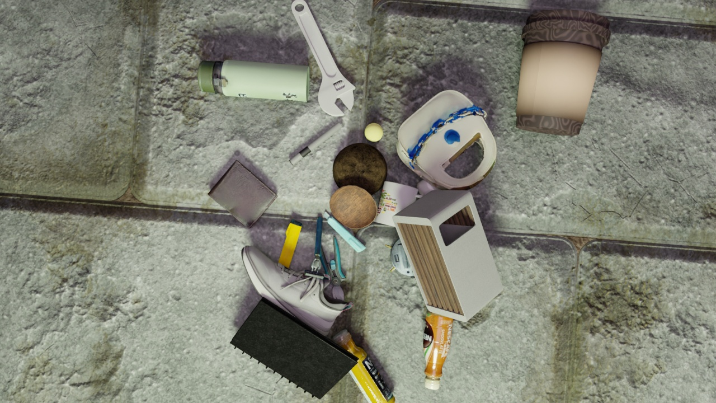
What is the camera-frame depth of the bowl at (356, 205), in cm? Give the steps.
Edges: (329, 207), (377, 207)
Actual size parallel to the image plane: about 10.3 cm
Apparent size = 377 - 329 = 48 px
Focal length: about 510 px
Distance from the camera = focal length * actual size / apparent size = 510 * 10.3 / 48 = 109.4 cm
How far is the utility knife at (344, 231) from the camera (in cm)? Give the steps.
Edges: (324, 212), (362, 251)
Actual size parallel to the image plane: about 12.0 cm
Apparent size = sqrt((362 - 324)^2 + (251 - 212)^2) = 54 px
Distance from the camera = focal length * actual size / apparent size = 510 * 12.0 / 54 = 113.3 cm
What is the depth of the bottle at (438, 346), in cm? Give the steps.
Edges: (439, 315), (431, 389)
Actual size parallel to the image plane: about 16.1 cm
Apparent size = sqrt((439 - 431)^2 + (389 - 315)^2) = 74 px
Distance from the camera = focal length * actual size / apparent size = 510 * 16.1 / 74 = 111.0 cm
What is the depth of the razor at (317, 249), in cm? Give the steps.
Edges: (319, 214), (320, 277)
Actual size parallel to the image plane: about 13.3 cm
Apparent size = sqrt((320 - 319)^2 + (277 - 214)^2) = 63 px
Distance from the camera = focal length * actual size / apparent size = 510 * 13.3 / 63 = 107.7 cm
